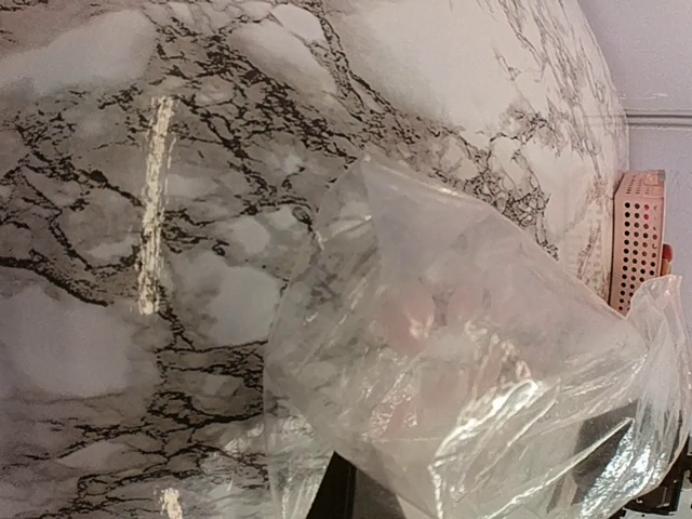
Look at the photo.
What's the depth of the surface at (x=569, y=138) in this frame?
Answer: 26.2 centimetres
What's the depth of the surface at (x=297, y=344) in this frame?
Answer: 10.2 centimetres
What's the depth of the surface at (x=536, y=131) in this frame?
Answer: 20.6 centimetres
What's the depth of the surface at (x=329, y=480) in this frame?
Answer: 7.1 centimetres
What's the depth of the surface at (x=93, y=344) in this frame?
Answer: 6.6 centimetres
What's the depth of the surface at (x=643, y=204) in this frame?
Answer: 41.1 centimetres
